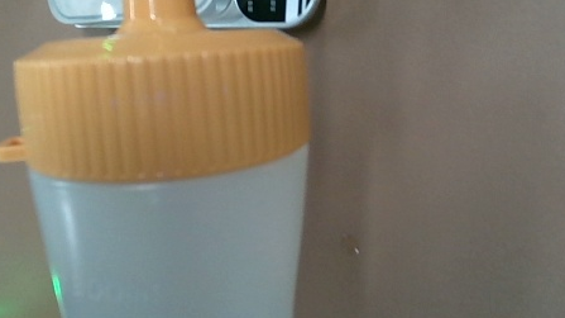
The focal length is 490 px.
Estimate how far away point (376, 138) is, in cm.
26.7
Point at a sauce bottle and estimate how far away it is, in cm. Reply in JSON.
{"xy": [175, 307], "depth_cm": 7.9}
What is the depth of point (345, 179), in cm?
27.9
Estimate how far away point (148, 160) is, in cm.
7.1
